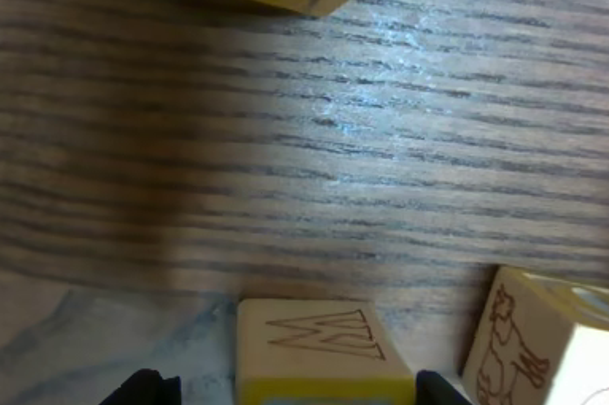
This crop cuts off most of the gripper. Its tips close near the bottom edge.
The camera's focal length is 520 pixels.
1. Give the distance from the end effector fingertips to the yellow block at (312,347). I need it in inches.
0.5 in
